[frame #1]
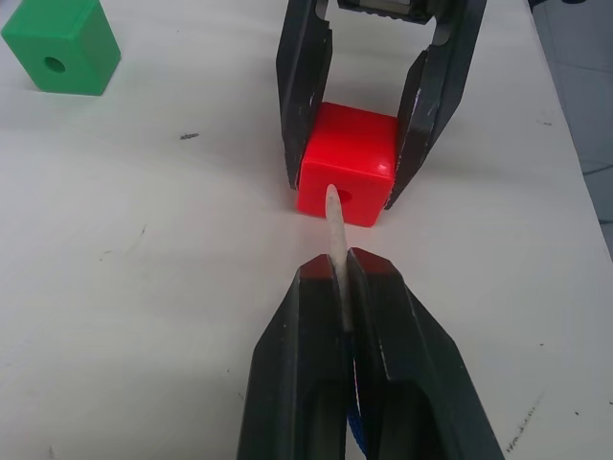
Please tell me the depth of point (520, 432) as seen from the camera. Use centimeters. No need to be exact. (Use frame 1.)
approximately 10 centimeters
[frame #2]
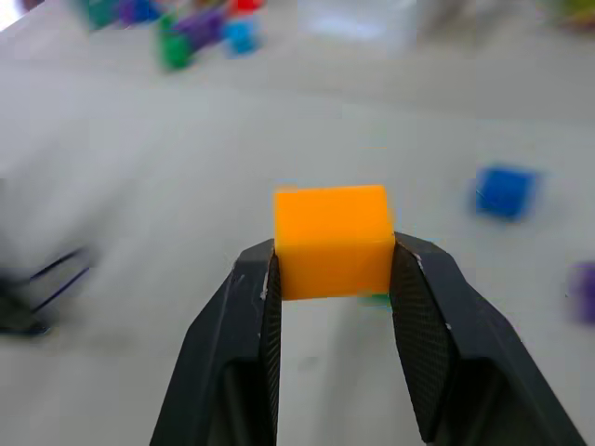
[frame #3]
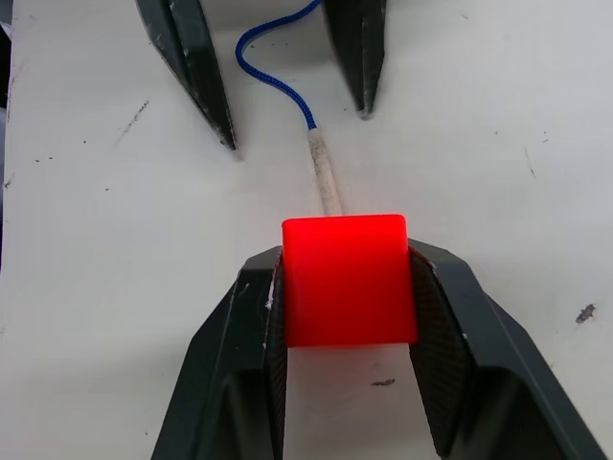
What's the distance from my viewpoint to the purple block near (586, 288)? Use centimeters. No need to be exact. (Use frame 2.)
approximately 19 centimeters
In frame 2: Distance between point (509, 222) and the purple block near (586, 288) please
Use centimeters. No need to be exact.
approximately 5 centimeters
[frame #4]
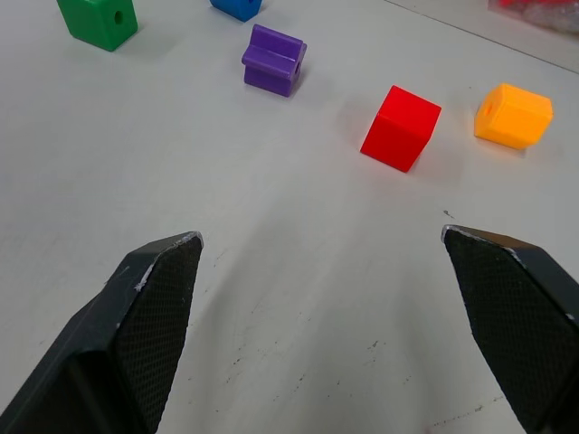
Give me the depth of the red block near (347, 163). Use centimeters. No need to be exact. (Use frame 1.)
approximately 11 centimeters
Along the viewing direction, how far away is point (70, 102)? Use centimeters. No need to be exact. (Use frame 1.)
approximately 16 centimeters
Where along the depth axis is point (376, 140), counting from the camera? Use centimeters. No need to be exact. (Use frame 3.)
approximately 12 centimeters
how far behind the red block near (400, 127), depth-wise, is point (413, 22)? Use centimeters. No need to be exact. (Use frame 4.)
approximately 13 centimeters
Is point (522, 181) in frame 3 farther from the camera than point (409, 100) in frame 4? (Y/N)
N
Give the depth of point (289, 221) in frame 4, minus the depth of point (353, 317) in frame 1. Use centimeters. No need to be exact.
10 centimeters
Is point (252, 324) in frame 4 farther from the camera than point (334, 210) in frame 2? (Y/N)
Y
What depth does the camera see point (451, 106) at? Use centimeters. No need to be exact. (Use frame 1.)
approximately 11 centimeters
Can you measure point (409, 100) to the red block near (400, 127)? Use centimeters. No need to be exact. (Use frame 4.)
approximately 2 centimeters
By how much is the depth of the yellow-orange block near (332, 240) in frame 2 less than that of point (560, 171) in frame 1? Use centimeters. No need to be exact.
6 centimeters
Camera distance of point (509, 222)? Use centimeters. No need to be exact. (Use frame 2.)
approximately 23 centimeters
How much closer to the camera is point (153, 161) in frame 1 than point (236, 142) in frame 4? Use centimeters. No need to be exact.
5 centimeters
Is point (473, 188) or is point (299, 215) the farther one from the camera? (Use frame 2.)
point (473, 188)
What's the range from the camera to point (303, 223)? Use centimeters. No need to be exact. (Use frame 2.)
approximately 9 centimeters
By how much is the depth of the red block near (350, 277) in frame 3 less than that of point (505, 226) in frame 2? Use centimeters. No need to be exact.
14 centimeters
